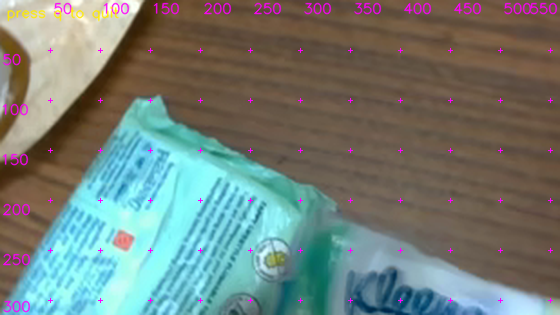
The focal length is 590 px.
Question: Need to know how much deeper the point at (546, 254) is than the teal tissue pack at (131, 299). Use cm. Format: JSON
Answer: {"result_cm": 3.8}

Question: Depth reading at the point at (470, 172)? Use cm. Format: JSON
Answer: {"result_cm": 22.0}

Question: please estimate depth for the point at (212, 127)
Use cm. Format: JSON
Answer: {"result_cm": 21.9}

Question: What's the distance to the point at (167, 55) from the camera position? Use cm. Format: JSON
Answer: {"result_cm": 22.9}

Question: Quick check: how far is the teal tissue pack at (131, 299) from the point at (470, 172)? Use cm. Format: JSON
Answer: {"result_cm": 13.0}

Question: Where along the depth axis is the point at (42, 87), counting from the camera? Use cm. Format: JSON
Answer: {"result_cm": 19.2}

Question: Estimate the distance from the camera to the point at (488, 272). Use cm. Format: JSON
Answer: {"result_cm": 20.6}

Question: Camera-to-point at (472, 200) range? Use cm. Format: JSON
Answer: {"result_cm": 21.6}

